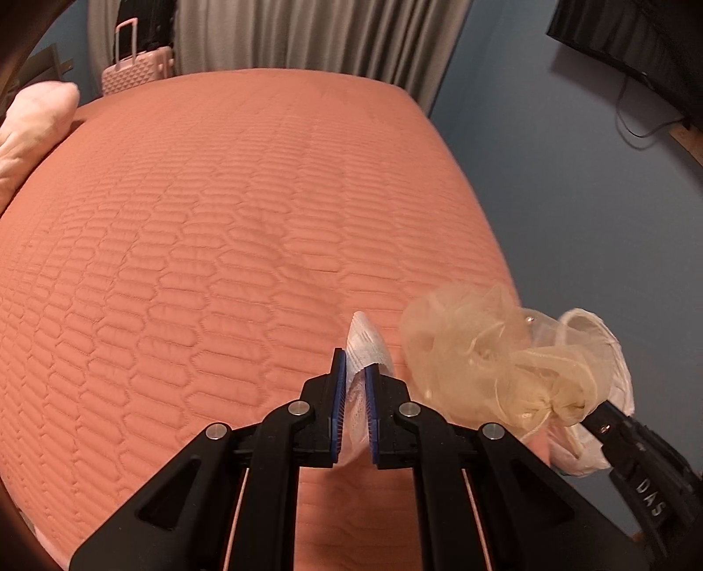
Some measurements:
**Question:** Please compare the spot at <325, 216> and the spot at <521, 154> and say which is nearer to the camera. Tell me briefly.
**Answer:** Closer: the spot at <325, 216>

**Question:** Of the spot at <367, 192> and the spot at <440, 68>, which has the smaller depth? Tell me briefly.
**Answer:** The spot at <367, 192> is nearer the lens.

**Question:** Is distance camera to the spot at <314, 309> smaller than 49 cm?
**Answer:** yes

**Question:** How far would I have to move to get from the spot at <440, 68> to the spot at <325, 216> in a straight line? Measure in cm. Tell me briefly.
**Answer:** Looks like 148.0 cm.

**Question:** Okay, how far behind the spot at <324, 276> does the spot at <452, 116> sit? Measure in cm. Tell me briefly.
**Answer:** That's about 106.1 cm.

